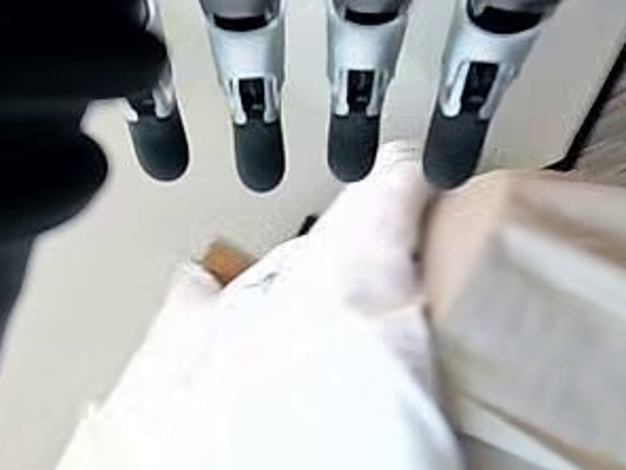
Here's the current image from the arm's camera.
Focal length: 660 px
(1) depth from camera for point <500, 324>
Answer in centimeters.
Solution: 53.3 cm.
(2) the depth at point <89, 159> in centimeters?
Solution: 7.2 cm.
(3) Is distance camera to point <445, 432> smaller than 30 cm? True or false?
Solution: False.
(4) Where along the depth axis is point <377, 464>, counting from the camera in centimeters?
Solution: 48.0 cm.
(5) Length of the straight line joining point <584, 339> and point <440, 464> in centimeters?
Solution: 15.6 cm.
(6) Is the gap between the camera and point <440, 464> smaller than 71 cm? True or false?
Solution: True.
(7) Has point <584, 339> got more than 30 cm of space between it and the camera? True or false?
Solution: True.
